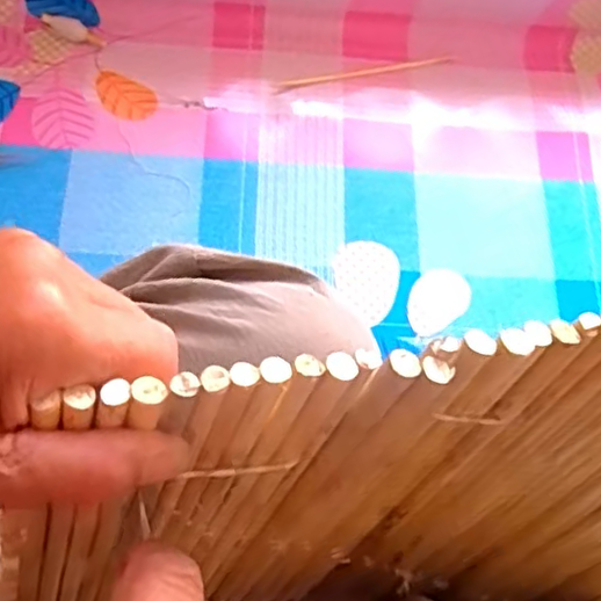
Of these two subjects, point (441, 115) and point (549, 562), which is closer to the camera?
point (549, 562)

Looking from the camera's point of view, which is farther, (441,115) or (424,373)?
(441,115)

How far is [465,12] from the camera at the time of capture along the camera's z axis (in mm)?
742

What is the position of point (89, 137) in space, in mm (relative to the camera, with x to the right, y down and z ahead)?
(-224, -173, 716)

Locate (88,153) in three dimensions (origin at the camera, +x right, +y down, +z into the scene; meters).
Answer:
(-0.224, -0.155, 0.715)

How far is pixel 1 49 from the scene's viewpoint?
2.387ft

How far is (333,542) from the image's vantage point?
33.4 cm

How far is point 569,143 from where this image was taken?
30.23 inches

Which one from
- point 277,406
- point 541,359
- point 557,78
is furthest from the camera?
point 557,78

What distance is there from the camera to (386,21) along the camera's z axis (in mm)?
755

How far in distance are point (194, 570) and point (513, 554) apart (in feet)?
0.907

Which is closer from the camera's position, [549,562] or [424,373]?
[424,373]

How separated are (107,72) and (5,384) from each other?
2.122ft

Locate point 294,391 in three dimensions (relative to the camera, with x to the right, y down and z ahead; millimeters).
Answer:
(-2, 25, 207)

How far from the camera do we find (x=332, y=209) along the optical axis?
2.389ft

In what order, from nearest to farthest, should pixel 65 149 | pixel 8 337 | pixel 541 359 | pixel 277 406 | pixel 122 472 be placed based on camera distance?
pixel 8 337 → pixel 122 472 → pixel 277 406 → pixel 541 359 → pixel 65 149

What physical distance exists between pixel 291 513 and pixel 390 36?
61.7 cm

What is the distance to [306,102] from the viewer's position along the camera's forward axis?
0.747 m

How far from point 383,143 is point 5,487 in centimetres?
62.6

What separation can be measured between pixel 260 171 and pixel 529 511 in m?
0.457

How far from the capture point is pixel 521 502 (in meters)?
0.356

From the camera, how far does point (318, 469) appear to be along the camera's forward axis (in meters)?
0.264

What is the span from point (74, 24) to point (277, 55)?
0.750 ft
